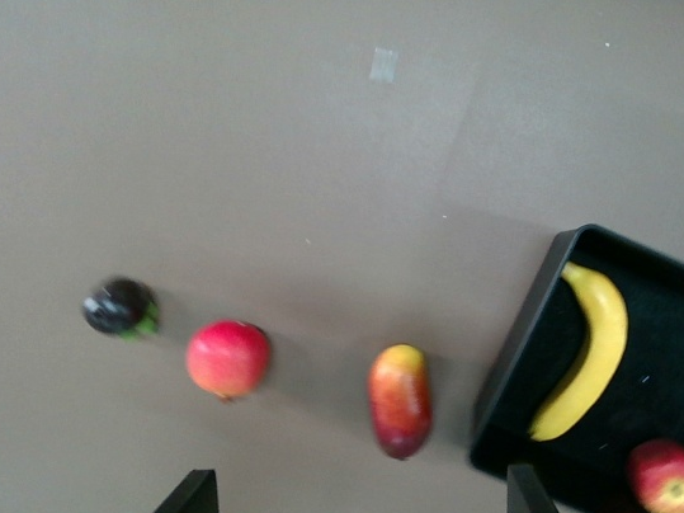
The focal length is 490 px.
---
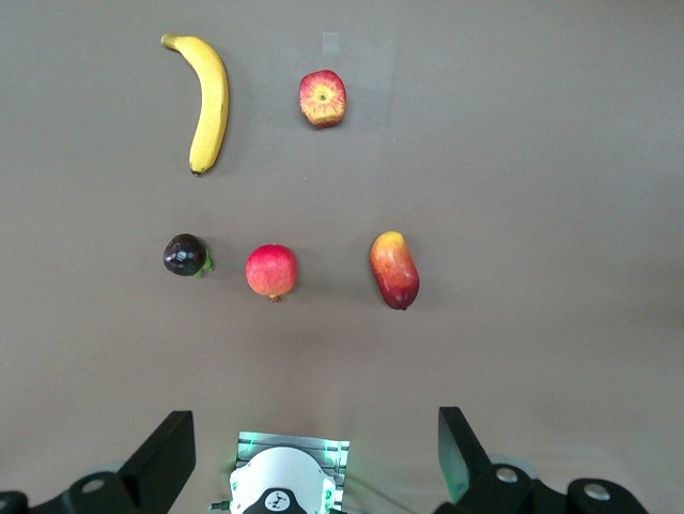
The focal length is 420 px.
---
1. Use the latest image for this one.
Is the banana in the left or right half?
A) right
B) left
B
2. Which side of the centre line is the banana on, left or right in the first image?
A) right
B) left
A
